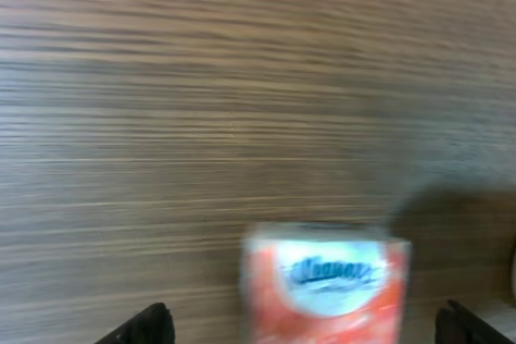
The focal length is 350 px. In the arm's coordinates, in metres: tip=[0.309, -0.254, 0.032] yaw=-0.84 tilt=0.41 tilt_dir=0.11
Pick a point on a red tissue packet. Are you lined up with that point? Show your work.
Red tissue packet: pixel (323, 305)
Going straight down, the gripper lands at: (291, 296)
Error right in the picture ≈ 0.011 m
Error up in the picture ≈ -0.003 m
Picture right, in the arm's axes = (cos(yaw), sin(yaw)) = (cos(-0.84), sin(-0.84)) = (0.667, -0.745)
Picture up, in the arm's axes = (-sin(yaw), cos(yaw)) = (0.745, 0.667)
Move = error right × picture right + error up × picture up = 0.011 × (0.667, -0.745) + (-0.003) × (0.745, 0.667) = (0.005, -0.010) m
Goal = tip + move = (0.309, -0.254) + (0.005, -0.010) = (0.314, -0.264) m
Distance to move = √(0.005² + (-0.010)²) = 0.011 m
Lined up (within 0.02 m)? 0.011 < 0.02, so yes
